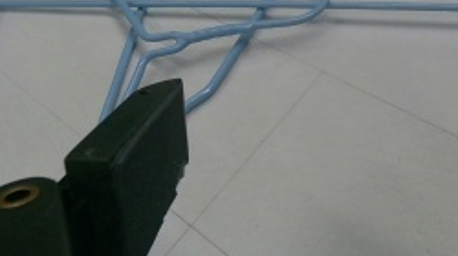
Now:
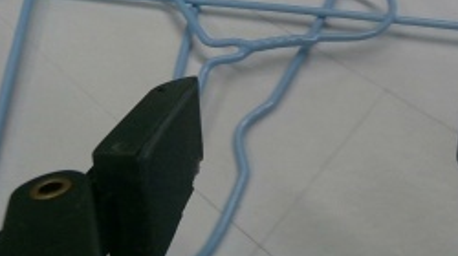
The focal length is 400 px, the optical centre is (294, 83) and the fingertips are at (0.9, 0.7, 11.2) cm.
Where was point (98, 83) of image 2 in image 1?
[42, 86]
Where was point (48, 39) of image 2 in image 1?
out of view
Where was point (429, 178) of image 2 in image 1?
[364, 150]
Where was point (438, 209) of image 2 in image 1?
[373, 179]
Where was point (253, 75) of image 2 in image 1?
[194, 67]
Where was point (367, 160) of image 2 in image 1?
[302, 136]
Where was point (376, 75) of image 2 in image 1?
[314, 58]
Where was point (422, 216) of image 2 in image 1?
[356, 187]
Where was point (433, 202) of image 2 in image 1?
[367, 172]
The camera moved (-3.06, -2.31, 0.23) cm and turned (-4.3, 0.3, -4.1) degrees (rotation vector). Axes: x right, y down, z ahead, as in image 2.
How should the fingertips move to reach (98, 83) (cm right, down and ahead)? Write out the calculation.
In image 1: (42, 86)
Lens distortion: small
With the camera's turn undone = (42, 86) rotated by (4.3, -0.3, 4.1) degrees = (40, 38)
Parallax in x = 40 - 98 = -58 px
Pixels from centre = 40 - 294 = -254 px
Depth = (focal length * move right - pixels from centre * move ahead) / parallax = (400 * (-3.06) - (-254) * 0.23) / (-58) = (-1224 - (-58.42)) / (-58) = -1165.58 / (-58) = 20.1 cm
Right of the camera = (x - centre x) * depth / focal length = (98 - 294) * 20.1 / 400 = -9.8 cm
Down from the camera = (y - centre y) * depth / focal length = (83 - 83) * 20.1 / 400 = 0.0 cm
Offset = (right, down, depth) - fingertips = (-9.8, 0.0, 20.1) - (0.9, 0.7, 11.2) = (-10.7, -0.7, 8.9) cm
Between the fingers? no
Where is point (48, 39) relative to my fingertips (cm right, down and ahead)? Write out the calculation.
In image 1: out of view, so can't triangulate
Depth ≈ 21.6 cm
Right of the camera = (x - centre x) * depth / focal length = (48 - 294) * 21.6 / 400 = -13.3 cm
Down from the camera = (y - centre y) * depth / focal length = (39 - 83) * 21.6 / 400 = -2.4 cm
Offset = (right, down, depth) - fingertips = (-13.3, -2.4, 21.6) - (0.9, 0.7, 11.2) = (-14.2, -3.1, 10.4) cm
Between the fingers? no
